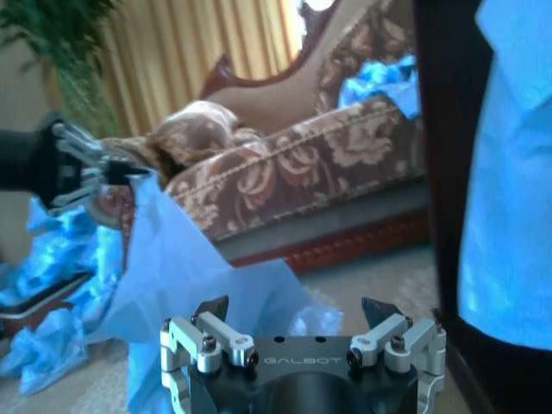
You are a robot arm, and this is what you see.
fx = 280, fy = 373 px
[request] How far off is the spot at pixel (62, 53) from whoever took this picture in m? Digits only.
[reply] 1.77
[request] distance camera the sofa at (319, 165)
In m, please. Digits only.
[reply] 0.92
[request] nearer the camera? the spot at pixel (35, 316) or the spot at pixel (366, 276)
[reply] spot at pixel (366, 276)
